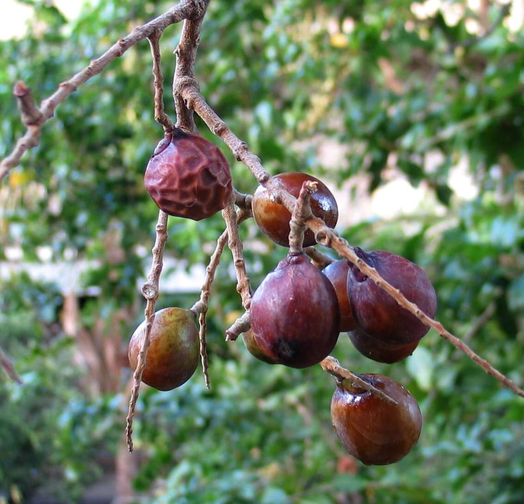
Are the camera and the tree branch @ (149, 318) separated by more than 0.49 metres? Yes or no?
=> no
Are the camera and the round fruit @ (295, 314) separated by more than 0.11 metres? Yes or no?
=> yes
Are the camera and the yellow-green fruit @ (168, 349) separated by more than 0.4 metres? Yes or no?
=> no
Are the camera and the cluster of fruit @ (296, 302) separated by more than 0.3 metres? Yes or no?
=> no
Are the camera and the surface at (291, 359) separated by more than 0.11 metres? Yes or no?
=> yes
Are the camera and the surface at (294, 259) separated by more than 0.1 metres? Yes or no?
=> yes
